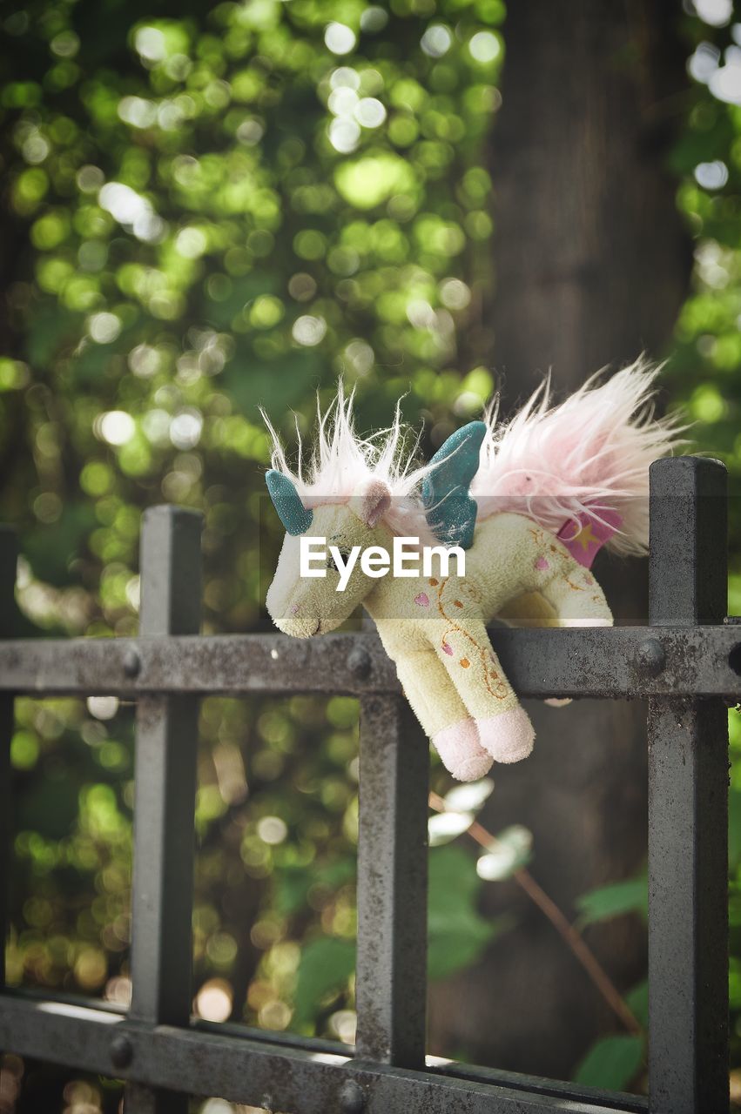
The z-distance from the camera to the plush toy at 497,527 is 64.8cm.
Of point 347,560 and the vertical fence bar at 393,887, the lower depth value goes to point 347,560.
The photo places point 403,895 at a depth of 72.1cm.
The scene depth at point 667,772 is 64.6cm.
